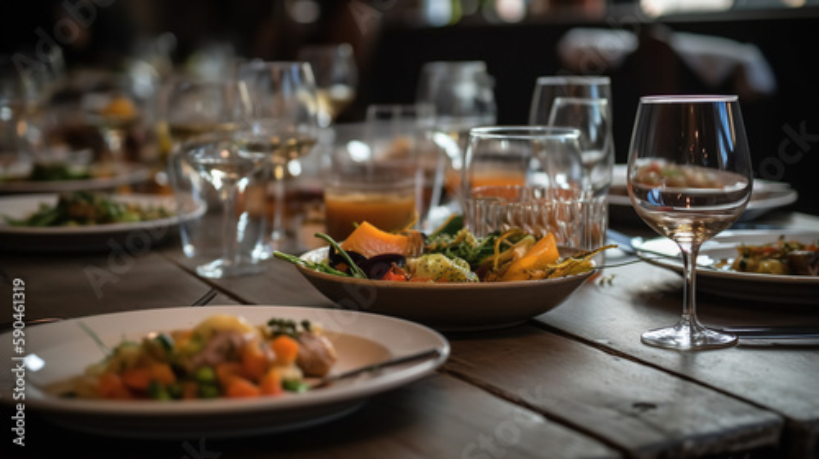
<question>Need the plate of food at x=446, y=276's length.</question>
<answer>From one end to the other, the plate of food at x=446, y=276 is roughly 24.4 cm.</answer>
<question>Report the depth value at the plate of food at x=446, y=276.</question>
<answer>The z-distance from the camera to the plate of food at x=446, y=276 is 123.6 cm.</answer>
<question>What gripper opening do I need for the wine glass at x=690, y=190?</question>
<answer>The physical width of the wine glass at x=690, y=190 comes out to 9.0 cm.</answer>
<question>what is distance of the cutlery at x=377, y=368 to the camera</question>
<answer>The depth of the cutlery at x=377, y=368 is 104.8 cm.</answer>
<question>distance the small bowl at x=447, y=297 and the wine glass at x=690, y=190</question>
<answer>The small bowl at x=447, y=297 and the wine glass at x=690, y=190 are 19.6 cm apart.</answer>
